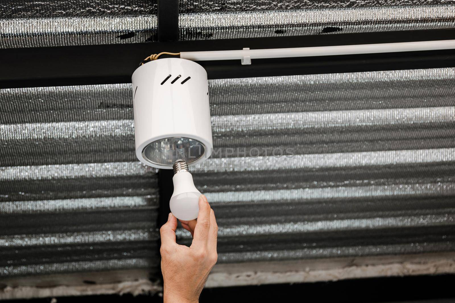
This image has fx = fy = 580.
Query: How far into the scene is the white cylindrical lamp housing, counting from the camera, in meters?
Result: 1.07 metres
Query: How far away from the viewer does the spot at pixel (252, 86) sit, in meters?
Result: 1.49 metres
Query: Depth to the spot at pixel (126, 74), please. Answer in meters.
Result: 1.23 metres
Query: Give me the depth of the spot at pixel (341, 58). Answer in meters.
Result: 1.27 metres
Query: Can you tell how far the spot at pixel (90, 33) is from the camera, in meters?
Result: 1.32 metres
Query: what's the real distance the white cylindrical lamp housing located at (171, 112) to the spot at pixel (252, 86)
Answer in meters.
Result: 0.46 metres
